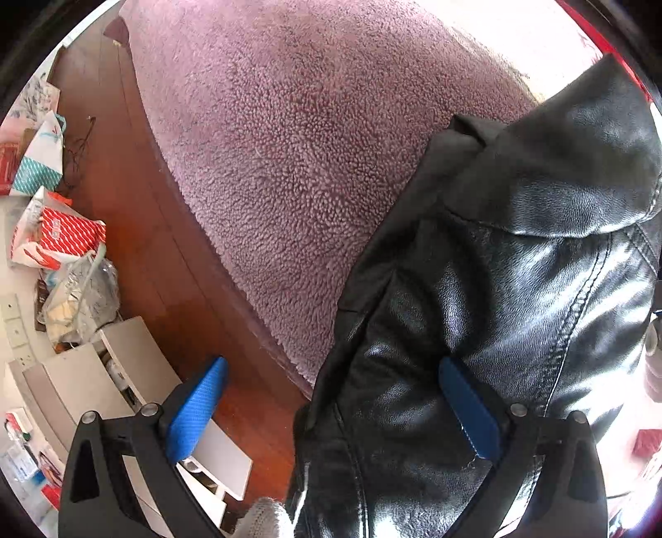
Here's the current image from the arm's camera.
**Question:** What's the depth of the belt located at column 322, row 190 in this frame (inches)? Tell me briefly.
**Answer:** I can't tell, because I don't see any belt.

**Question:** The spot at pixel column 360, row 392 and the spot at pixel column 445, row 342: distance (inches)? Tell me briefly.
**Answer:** About 1.7 inches apart.

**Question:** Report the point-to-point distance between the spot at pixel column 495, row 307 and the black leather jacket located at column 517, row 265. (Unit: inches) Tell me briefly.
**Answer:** Around 0.8 inches, point to point.

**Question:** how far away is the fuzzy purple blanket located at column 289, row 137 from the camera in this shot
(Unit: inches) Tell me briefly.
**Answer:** Roughly 4.3 inches from the viewpoint.

